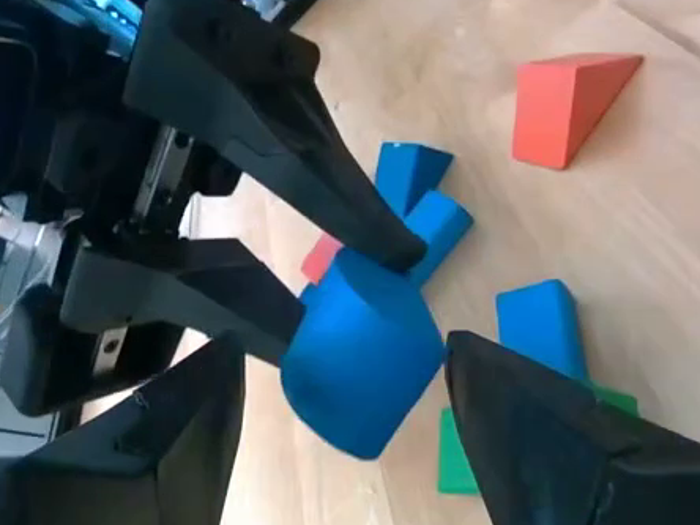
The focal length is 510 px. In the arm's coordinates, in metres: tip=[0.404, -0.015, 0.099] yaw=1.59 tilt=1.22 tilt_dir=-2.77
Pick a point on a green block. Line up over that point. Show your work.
Green block: at (457, 483)
Going straight down, the gripper lands at: (353, 354)
Gap right in the picture ≈ -0.028 m, after correcting for the viewing angle (in raw pixels, the point is right of the landing spot)
Gap up in the picture ≈ 0.002 m
Picture right, in the arm's axes = (cos(yaw), sin(yaw)) = (cos(1.59), sin(1.59)) = (-0.019, 1.000)
Picture up, in the arm's axes = (-sin(yaw), cos(yaw)) = (-1.000, -0.019)
Move = gap right × picture right + gap up × picture up = -0.028 × (-0.019, 1.000) + 0.002 × (-1.000, -0.019) = (-0.001, -0.028) m
Goal = tip + move = (0.404, -0.015) + (-0.001, -0.028) = (0.403, -0.043) m
Length of the move = √((-0.001)² + (-0.028)²) = 0.028 m
Lined up before the move (within 0.02 m)? 0.028 ≥ 0.02, so no
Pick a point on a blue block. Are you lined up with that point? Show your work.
Blue block: at (413, 164)
Going straight down, the gripper lands at: (353, 354)
Gap right in the picture ≈ -0.012 m, after correcting for the viewing angle (in raw pixels, the point is right of the landing spot)
Gap up in the picture ≈ 0.151 m
Picture right, in the arm's axes = (cos(yaw), sin(yaw)) = (cos(1.59), sin(1.59)) = (-0.019, 1.000)
Picture up, in the arm's axes = (-sin(yaw), cos(yaw)) = (-1.000, -0.019)
Move = gap right × picture right + gap up × picture up = -0.012 × (-0.019, 1.000) + 0.151 × (-1.000, -0.019) = (-0.151, -0.015) m
Goal = tip + move = (0.404, -0.015) + (-0.151, -0.015) = (0.253, -0.030) m
Length of the move = √((-0.151)² + (-0.015)²) = 0.152 m
Lined up (within 0.02 m)? 0.152 ≥ 0.02, so no
